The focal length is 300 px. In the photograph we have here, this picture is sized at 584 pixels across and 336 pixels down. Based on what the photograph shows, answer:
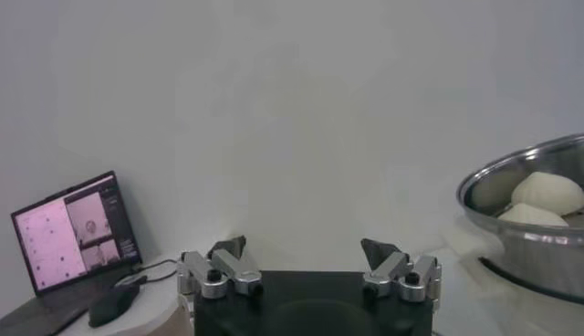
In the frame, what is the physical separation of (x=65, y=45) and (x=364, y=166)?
81.3 centimetres

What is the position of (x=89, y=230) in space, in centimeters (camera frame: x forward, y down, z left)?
(79.8, 16.4, 54.6)

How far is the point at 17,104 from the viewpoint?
0.81 meters

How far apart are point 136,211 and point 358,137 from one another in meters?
0.61

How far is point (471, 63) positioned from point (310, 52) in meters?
0.34

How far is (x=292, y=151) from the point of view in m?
0.71

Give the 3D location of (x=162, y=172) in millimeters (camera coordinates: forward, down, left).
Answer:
(771, 8, 336)

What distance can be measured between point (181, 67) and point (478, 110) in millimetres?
683

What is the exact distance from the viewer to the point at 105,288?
26.49 inches

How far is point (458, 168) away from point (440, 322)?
1.083 ft

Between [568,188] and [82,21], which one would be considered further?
[82,21]

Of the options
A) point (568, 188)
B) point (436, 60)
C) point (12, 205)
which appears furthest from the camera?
point (12, 205)

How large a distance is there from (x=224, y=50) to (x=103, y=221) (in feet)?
1.78

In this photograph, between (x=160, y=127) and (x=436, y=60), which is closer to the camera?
(x=436, y=60)

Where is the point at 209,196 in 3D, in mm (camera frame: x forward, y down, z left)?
(762, 70, 213)

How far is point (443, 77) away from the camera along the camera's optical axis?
2.090 ft

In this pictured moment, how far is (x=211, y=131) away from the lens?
0.73 metres

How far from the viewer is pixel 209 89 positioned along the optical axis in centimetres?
71.9

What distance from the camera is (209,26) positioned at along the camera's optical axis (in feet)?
2.28

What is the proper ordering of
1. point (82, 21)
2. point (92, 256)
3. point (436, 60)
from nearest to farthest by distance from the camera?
1. point (436, 60)
2. point (82, 21)
3. point (92, 256)

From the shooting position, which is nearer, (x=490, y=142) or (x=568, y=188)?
(x=568, y=188)

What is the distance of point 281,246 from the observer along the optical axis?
2.471 ft

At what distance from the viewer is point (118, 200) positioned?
77.0 centimetres
